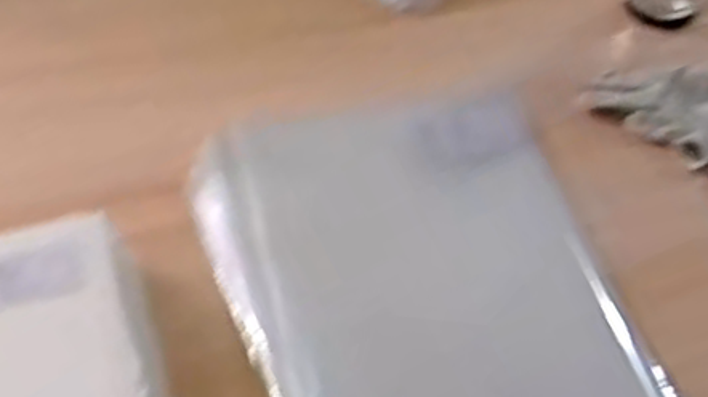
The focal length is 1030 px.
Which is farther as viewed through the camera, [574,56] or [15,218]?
[574,56]

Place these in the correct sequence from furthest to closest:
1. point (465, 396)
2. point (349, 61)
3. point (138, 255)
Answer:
point (349, 61), point (138, 255), point (465, 396)

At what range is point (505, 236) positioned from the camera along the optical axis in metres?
0.75

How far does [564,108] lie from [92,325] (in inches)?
16.50

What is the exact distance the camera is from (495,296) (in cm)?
72.3

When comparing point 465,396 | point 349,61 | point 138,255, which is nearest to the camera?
point 465,396

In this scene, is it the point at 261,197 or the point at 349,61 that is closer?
the point at 261,197

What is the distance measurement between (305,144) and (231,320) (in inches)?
6.15

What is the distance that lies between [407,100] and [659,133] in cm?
20.0

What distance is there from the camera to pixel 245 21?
0.90m

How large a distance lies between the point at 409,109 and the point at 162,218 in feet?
0.69

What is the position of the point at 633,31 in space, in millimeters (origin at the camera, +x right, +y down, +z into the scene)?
(243, -144, 904)

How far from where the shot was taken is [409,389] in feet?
2.24

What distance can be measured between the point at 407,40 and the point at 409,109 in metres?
0.07

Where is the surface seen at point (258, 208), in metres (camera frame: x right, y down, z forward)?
(-0.070, 0.008, 0.760)

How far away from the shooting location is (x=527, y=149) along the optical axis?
790mm

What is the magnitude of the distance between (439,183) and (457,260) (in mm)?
65

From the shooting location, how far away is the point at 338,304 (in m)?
0.72

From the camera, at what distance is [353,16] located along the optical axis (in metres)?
0.88

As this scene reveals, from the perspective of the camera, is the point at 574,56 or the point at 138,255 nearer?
the point at 138,255

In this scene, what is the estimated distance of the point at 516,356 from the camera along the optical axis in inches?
27.53

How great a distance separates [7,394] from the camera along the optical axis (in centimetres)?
59.8

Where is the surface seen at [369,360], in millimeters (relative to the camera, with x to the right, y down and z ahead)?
(11, 111, 694)
